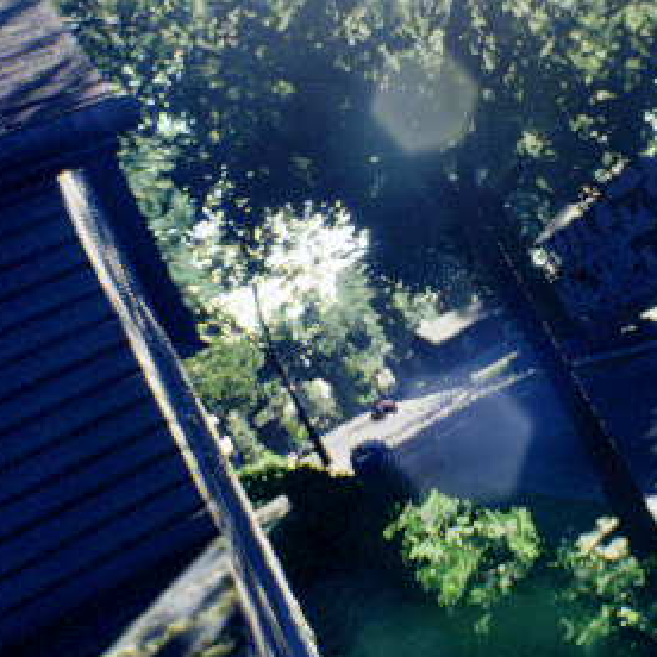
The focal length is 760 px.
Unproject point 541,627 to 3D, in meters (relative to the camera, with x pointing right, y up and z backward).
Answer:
(2.10, -2.86, -7.50)

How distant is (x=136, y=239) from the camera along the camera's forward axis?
13.0 metres

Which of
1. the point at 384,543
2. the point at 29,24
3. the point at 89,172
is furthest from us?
the point at 384,543

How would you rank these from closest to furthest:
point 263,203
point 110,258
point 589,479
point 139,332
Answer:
point 139,332, point 110,258, point 589,479, point 263,203

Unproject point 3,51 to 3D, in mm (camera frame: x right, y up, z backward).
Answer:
(-2610, 2301, -6475)

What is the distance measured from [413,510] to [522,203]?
136ft

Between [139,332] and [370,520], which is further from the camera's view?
[370,520]

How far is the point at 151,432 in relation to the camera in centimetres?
450

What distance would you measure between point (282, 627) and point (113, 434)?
2202mm

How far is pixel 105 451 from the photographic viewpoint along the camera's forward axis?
446 centimetres

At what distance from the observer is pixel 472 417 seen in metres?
42.9

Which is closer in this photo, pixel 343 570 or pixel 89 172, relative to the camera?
pixel 89 172

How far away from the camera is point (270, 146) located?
40.1m

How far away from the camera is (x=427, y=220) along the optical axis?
49402 mm

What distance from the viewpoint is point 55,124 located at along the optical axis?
422 cm

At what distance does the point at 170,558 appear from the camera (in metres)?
4.42

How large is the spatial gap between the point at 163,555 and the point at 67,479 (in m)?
0.65

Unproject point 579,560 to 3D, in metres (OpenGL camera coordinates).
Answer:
(2.77, -2.50, -8.30)

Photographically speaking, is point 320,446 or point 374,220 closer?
point 374,220

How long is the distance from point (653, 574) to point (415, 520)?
631cm

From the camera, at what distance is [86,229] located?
5388 mm

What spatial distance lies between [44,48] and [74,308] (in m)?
2.74

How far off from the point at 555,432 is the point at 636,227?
116ft
